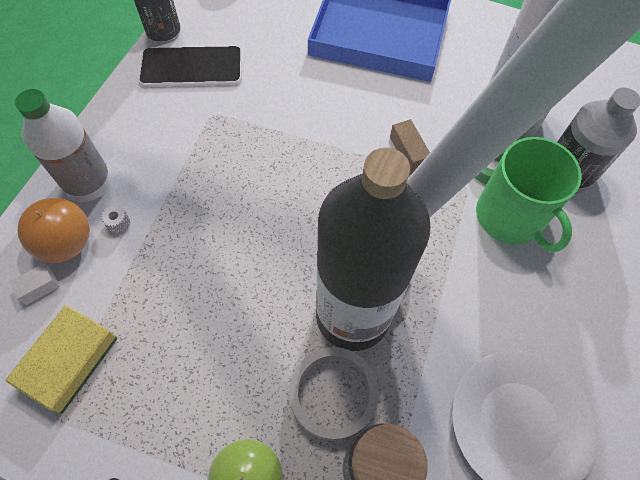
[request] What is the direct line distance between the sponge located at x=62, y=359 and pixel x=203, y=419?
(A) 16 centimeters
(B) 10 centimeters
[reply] A
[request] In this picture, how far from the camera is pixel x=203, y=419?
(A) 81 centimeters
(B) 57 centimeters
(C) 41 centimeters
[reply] B
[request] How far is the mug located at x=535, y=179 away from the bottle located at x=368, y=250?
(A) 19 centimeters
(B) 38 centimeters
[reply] B
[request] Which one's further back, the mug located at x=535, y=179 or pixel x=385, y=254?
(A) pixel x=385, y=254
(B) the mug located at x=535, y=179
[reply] B
